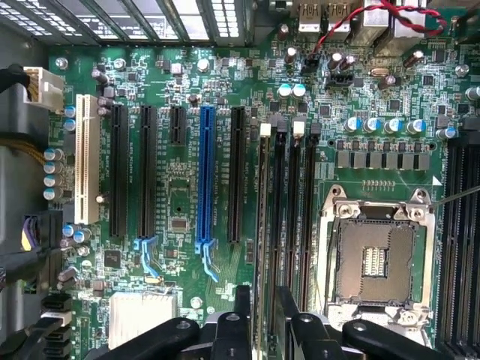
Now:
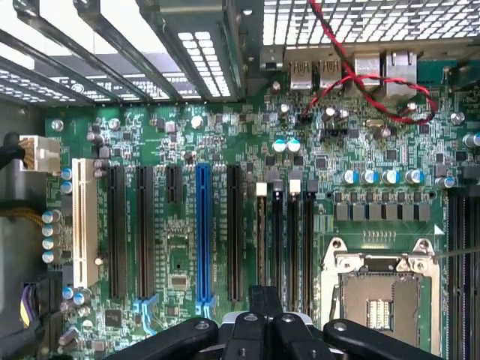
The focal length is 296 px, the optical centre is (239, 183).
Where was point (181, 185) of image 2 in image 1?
[185, 127]
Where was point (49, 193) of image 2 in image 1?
[52, 132]
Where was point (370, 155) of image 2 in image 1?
[374, 105]
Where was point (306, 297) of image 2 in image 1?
[304, 243]
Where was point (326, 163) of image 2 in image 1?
[330, 110]
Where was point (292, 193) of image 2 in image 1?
[296, 136]
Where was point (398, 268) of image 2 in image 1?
[395, 217]
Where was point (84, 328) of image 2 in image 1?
[83, 267]
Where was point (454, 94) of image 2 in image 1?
[460, 47]
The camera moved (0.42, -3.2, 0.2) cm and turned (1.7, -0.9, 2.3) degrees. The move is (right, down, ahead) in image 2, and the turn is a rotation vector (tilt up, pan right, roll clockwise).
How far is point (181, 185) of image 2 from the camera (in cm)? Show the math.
Same point in image 1: (185, 127)
Lens distortion: small
Without the rotation = (185, 127) rotated by (-1.7, 0.9, -2.3) degrees = (188, 138)
Shift in y = 138 - 185 = -47 px
Pixels from centre = 138 - 183 = -45 px
Depth = (focal length · move down - pixels from centre · move ahead) / shift = (296 · (-3.2) - (-45) · 0.2) / (-47) = (-947.2 - (-9)) / (-47) = -938.2 / (-47) = 20.0 cm
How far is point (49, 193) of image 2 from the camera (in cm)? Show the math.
Same point in image 1: (52, 132)
Lens distortion: small
Without the rotation = (52, 132) rotated by (-1.7, 0.9, -2.3) degrees = (58, 149)
Shift in y = 149 - 193 = -44 px
Pixels from centre = 149 - 183 = -34 px
Depth = (focal length · move down - pixels from centre · move ahead) / shift = (296 · (-3.2) - (-34) · 0.2) / (-44) = (-947.2 - (-6.8)) / (-44) = -940.4 / (-44) = 21.4 cm
